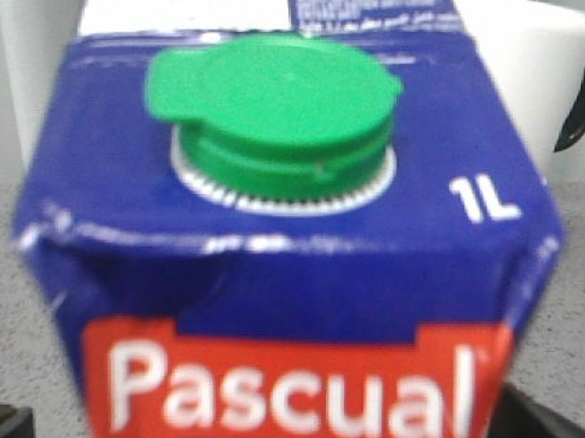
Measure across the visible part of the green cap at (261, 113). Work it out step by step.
True size ~ 3.1 cm
Edges: (147, 98), (392, 131)
Size in the image = sqrt((392 - 147)**2 + (131 - 98)**2) = 247 px
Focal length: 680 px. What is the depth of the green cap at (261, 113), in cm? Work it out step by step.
Depth = focal length * true size / size in the image = 680 * 3.1 / 247 = 8.5 cm
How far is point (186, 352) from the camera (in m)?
0.080
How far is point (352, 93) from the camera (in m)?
0.086
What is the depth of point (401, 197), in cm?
8.2
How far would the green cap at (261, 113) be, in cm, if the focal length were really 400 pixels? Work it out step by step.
Depth = focal length * true size / size in the image = 400 * 3.1 / 247 = 5.0 cm
